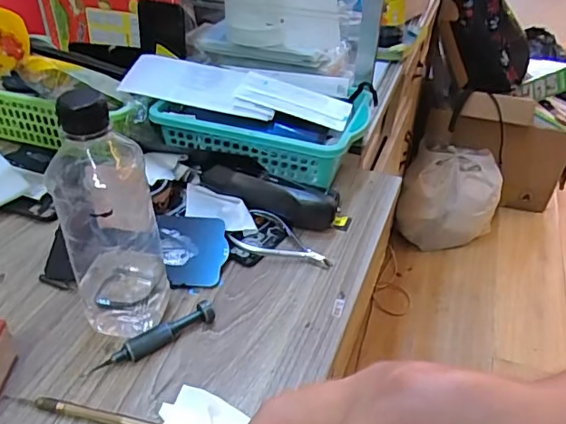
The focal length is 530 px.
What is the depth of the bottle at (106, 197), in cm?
38.5
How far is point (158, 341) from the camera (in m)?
0.403
